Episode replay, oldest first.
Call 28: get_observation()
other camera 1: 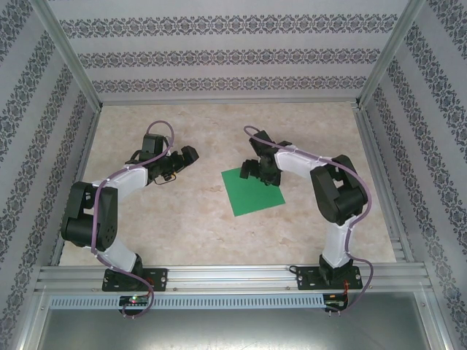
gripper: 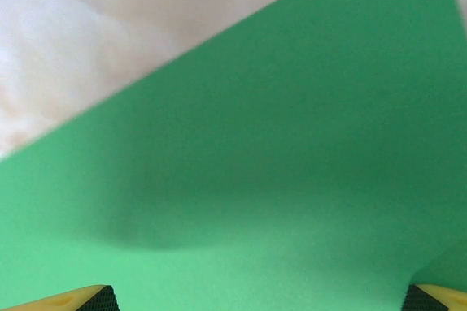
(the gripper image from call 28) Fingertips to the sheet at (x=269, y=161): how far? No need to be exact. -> The sheet at (x=269, y=161) is 0.04 m away.
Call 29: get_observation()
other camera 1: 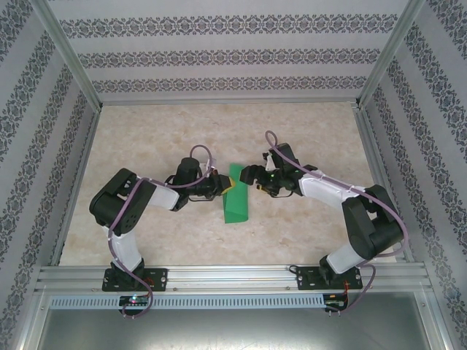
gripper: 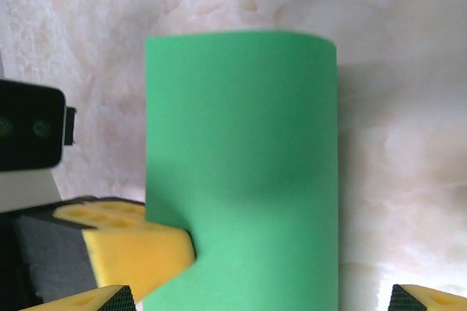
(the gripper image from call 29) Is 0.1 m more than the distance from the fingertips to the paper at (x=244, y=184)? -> Yes.
